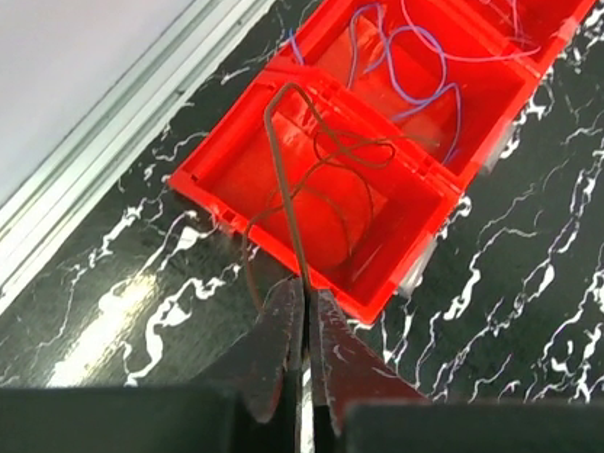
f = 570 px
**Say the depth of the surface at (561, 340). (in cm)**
49.8 cm

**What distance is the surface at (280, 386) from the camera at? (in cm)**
8.0 cm

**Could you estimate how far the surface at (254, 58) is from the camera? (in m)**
0.486 m

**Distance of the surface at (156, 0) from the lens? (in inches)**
18.3 in

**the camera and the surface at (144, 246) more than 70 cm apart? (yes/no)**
No

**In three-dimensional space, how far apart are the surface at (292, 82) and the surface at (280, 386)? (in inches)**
14.2 in

